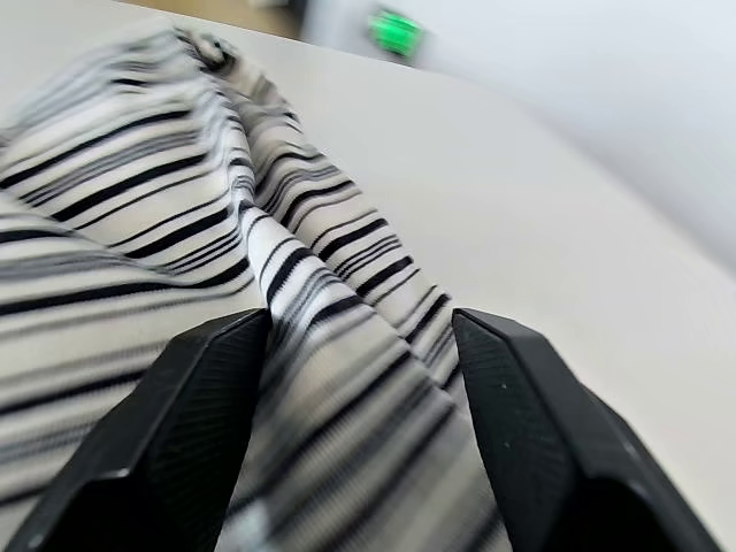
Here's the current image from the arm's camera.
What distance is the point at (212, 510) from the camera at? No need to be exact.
Looks like 7 cm.
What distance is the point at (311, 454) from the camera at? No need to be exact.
Looks like 8 cm.
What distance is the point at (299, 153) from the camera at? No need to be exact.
Looks like 17 cm.
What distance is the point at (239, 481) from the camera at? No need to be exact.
Looks like 8 cm.
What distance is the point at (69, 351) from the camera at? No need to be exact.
Looks like 8 cm.
